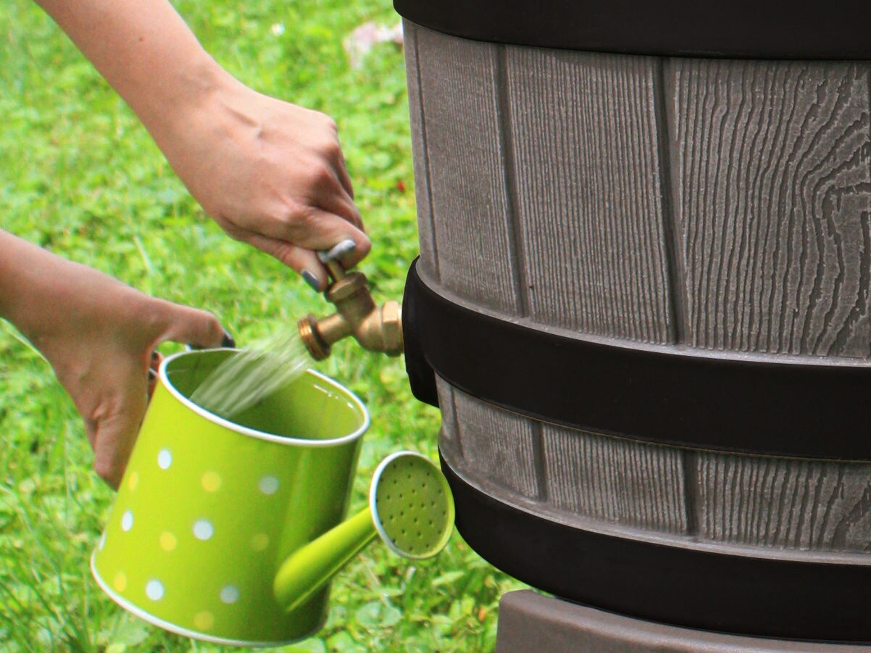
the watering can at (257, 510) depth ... 70.5 inches
